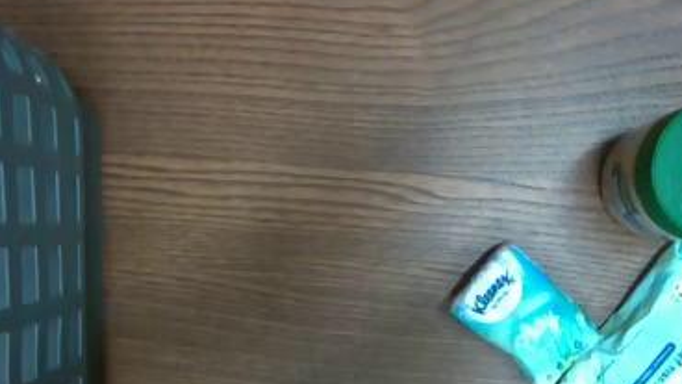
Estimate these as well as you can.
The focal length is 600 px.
1. Moving the teal tissue pack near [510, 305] away from the photo's centre by pulling: which side is the puller on, right or left?
Right
2. If the wrist turned the camera toward the teal tissue pack, would it be turning right or left?
Right
